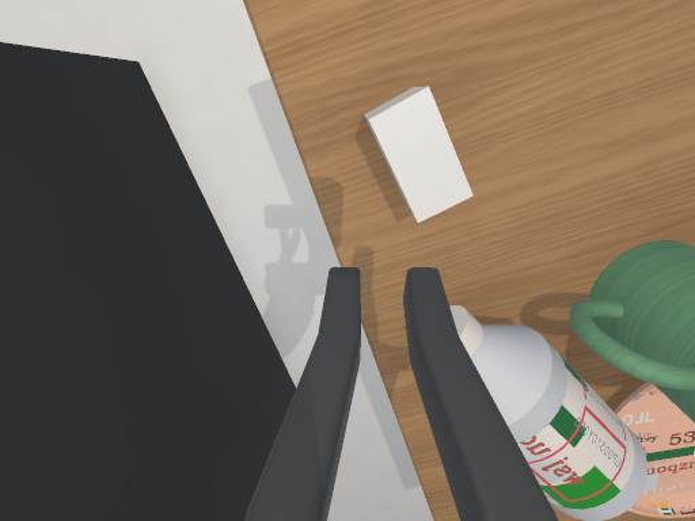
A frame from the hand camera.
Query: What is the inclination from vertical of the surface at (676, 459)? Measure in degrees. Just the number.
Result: 90
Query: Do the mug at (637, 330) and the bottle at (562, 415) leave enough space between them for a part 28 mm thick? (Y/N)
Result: N
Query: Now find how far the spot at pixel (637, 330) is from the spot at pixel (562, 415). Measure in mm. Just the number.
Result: 60
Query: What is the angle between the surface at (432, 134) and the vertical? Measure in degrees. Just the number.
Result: 90
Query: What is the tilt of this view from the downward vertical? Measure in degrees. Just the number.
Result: 23
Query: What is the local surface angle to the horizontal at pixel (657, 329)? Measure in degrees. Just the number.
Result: 90
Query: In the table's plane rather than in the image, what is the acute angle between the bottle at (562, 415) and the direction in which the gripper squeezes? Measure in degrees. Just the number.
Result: 45
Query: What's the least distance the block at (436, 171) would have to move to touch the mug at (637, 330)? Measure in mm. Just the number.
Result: 84
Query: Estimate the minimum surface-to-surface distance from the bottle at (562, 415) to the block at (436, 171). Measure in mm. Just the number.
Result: 56
